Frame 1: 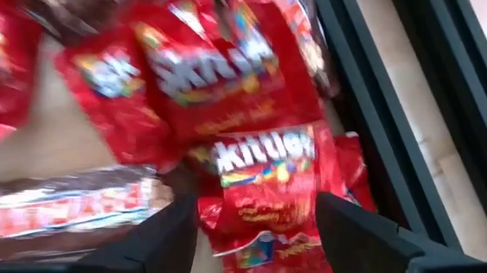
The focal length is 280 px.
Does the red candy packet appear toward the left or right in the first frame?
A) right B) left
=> B) left
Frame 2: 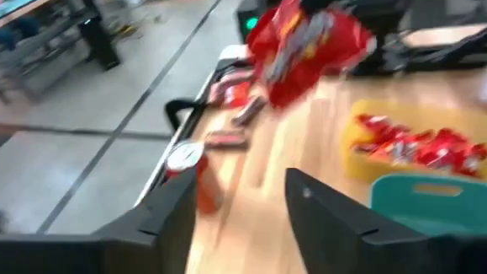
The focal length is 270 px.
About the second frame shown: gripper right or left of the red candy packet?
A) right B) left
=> B) left
